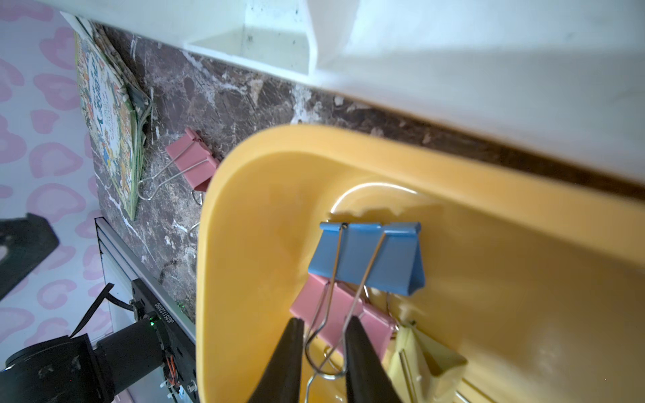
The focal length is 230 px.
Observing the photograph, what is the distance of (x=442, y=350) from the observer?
9.8 centimetres

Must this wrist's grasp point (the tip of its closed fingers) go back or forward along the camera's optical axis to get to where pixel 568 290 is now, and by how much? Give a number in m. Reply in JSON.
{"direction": "back", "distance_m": 0.020}

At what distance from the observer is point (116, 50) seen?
0.834 ft

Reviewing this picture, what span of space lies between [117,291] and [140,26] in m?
0.54

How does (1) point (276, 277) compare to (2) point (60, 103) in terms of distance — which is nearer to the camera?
(1) point (276, 277)

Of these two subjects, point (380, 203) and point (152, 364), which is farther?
point (152, 364)

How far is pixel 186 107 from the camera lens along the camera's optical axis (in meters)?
0.20

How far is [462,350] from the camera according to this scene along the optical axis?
97 mm

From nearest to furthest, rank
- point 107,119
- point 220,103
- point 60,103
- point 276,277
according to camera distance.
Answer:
1. point 276,277
2. point 220,103
3. point 107,119
4. point 60,103

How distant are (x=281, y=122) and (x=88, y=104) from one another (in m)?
0.42

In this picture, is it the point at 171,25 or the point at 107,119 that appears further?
the point at 107,119

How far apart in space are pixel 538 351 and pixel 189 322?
323mm

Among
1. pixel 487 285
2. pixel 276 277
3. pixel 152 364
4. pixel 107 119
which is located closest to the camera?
pixel 487 285

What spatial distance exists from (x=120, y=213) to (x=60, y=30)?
291mm

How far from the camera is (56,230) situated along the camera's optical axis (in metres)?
0.43

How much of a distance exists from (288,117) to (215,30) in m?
0.05

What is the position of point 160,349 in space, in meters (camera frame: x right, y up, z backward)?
(-0.204, -0.175, -0.287)

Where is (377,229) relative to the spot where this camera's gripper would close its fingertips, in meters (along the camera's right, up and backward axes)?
(0.024, 0.039, -0.003)

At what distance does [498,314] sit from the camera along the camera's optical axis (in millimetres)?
87

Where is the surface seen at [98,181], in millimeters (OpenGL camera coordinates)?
(-408, 36, -415)

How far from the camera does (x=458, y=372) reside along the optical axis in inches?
3.75

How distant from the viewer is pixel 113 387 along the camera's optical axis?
0.25 meters

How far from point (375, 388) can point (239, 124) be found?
15.9 centimetres

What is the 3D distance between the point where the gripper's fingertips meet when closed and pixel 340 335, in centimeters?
1.5

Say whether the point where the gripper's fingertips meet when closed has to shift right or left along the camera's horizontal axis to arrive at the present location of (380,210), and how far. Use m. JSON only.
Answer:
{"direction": "right", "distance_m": 0.028}

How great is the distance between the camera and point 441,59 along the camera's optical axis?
63 mm

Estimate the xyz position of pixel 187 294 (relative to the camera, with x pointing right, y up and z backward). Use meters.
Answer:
(-0.155, -0.101, -0.264)
